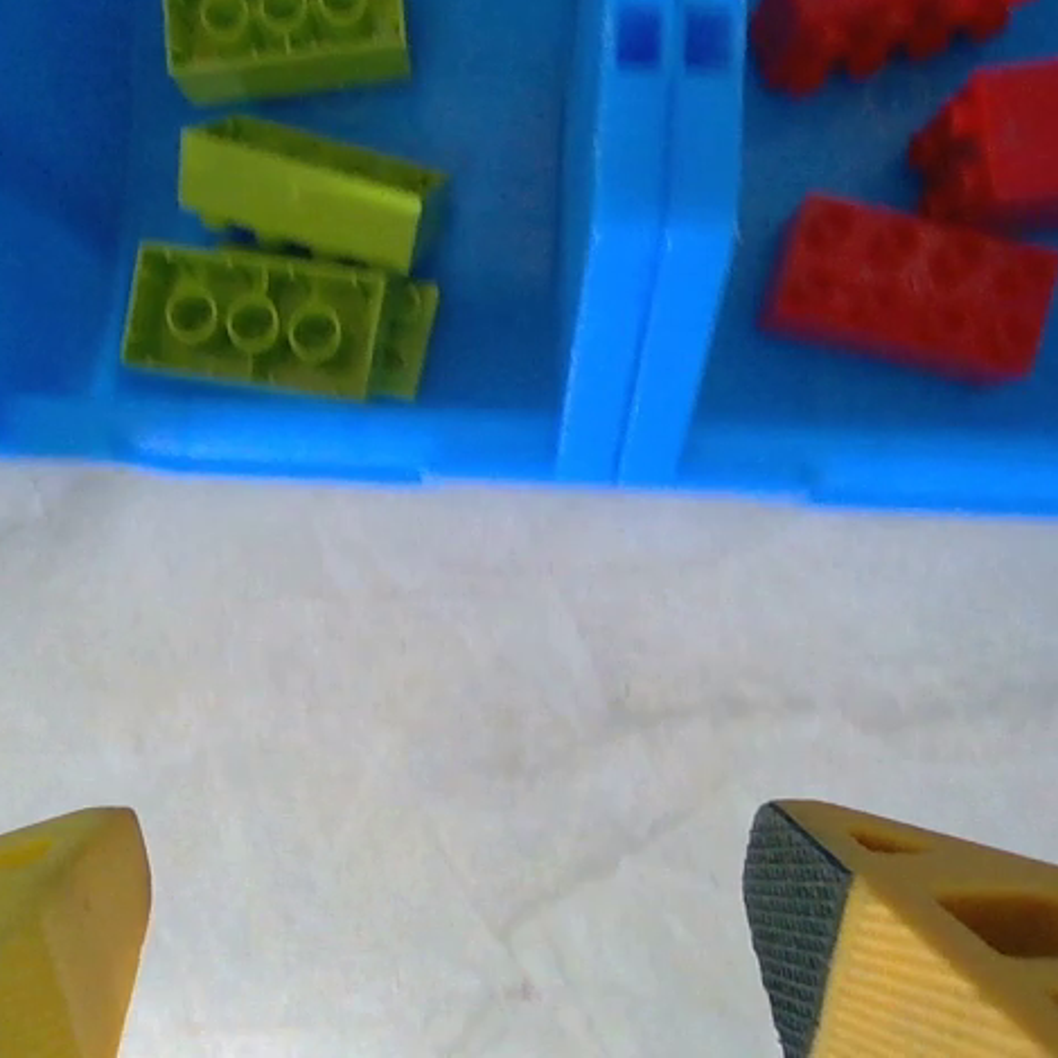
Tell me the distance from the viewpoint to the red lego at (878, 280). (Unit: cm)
22.0 cm

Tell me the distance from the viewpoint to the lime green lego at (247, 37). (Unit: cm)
23.7 cm

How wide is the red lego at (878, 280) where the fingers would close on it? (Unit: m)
0.034 m

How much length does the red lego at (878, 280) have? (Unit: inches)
2.6 in

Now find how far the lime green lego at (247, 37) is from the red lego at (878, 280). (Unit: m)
0.177 m

